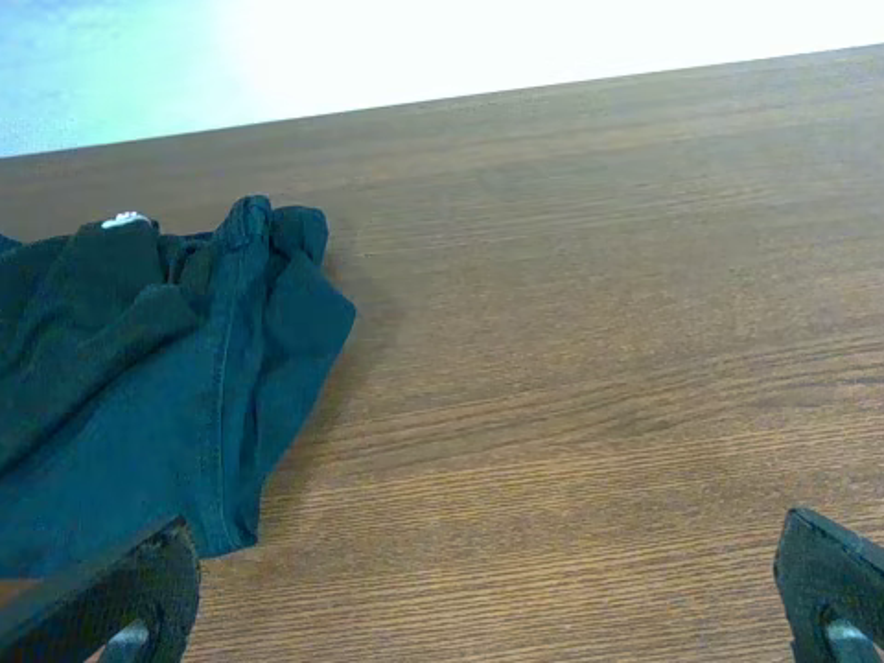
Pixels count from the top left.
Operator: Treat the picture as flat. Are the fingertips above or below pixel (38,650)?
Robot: above
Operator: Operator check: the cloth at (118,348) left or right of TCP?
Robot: left
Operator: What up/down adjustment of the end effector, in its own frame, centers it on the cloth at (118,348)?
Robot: down by 4.8 cm
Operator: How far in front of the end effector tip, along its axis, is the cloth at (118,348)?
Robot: 15.8 cm
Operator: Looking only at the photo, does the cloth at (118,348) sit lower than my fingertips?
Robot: no
